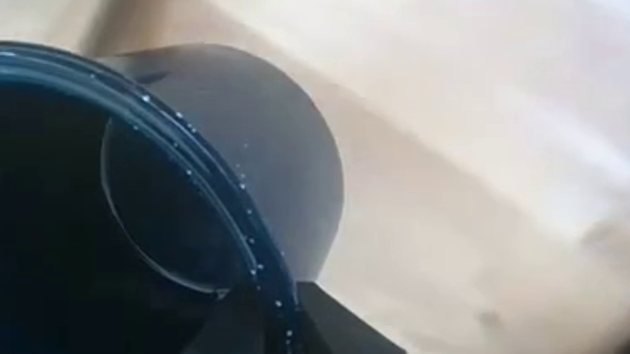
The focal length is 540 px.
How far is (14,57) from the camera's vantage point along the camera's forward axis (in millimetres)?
87

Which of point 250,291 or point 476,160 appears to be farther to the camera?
point 476,160

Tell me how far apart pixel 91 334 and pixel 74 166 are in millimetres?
52

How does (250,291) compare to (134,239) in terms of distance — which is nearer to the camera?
(250,291)

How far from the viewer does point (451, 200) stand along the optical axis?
30.4 centimetres

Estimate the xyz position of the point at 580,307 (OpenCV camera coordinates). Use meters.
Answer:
(0.137, 0.069, 0.303)

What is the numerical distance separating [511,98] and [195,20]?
172 millimetres

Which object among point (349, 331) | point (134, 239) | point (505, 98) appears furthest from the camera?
point (505, 98)

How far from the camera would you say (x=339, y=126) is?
0.307 metres

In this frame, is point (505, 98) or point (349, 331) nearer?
point (349, 331)

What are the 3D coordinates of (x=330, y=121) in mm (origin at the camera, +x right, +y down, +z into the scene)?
(7, -30, 307)

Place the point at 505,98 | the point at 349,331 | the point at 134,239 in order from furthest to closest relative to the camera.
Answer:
1. the point at 505,98
2. the point at 134,239
3. the point at 349,331

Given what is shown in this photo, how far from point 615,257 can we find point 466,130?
9.8 cm

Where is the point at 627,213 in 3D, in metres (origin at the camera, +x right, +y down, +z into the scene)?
(0.151, 0.019, 0.292)

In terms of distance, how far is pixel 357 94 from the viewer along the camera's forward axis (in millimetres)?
302

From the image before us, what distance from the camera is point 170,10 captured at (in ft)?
1.019

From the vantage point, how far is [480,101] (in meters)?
0.294

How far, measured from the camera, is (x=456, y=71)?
0.293m

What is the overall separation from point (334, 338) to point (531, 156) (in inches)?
9.46

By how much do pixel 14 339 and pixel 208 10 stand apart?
0.221 m

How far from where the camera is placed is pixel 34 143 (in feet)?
0.480

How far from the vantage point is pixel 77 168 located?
16.5 cm
